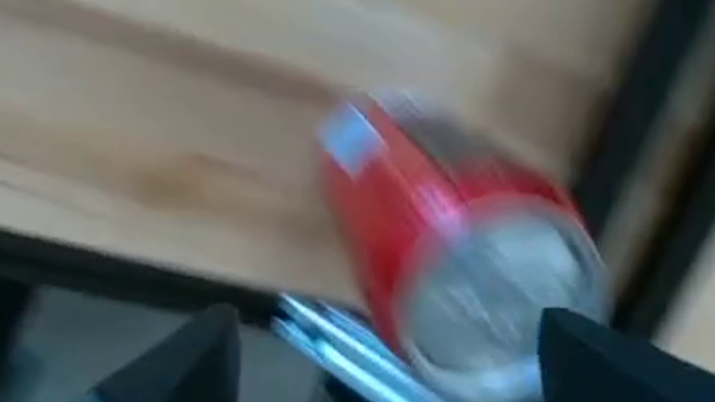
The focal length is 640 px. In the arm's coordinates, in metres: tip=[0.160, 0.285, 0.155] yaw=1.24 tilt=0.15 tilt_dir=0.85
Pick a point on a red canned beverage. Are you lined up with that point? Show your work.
Red canned beverage: at (475, 251)
Going straight down, the gripper lands at: (316, 106)
Offset right in the picture ≈ 0.027 m
Offset up in the picture ≈ -0.007 m
Picture right, in the arm's axes = (cos(yaw), sin(yaw)) = (cos(1.24), sin(1.24)) = (0.325, 0.946)
Picture up, in the arm's axes = (-sin(yaw), cos(yaw)) = (-0.946, 0.325)
Move = offset right × picture right + offset up × picture up = 0.027 × (0.325, 0.946) + (-0.007) × (-0.946, 0.325) = (0.015, 0.023) m
New position = tip + move = (0.160, 0.285) + (0.015, 0.023) = (0.175, 0.308) m
Length of the move = √(0.015² + 0.023²) = 0.027 m
Lined up (within 0.02 m)? 0.027 ≥ 0.02, so no
